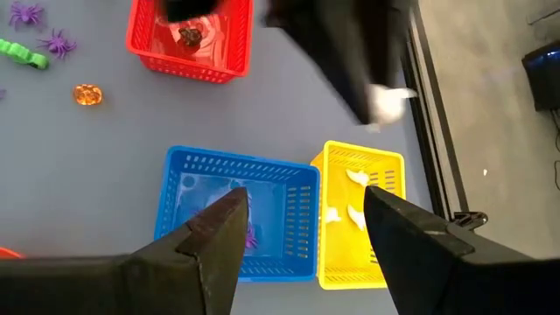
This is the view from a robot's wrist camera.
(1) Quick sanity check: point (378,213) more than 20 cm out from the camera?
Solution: No
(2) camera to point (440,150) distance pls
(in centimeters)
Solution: 43.8 cm
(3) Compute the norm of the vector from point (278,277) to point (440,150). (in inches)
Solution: 13.0 in
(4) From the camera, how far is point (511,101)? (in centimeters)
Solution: 204.4 cm
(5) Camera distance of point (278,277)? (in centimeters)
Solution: 26.2 cm
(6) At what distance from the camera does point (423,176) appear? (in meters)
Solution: 0.435 m
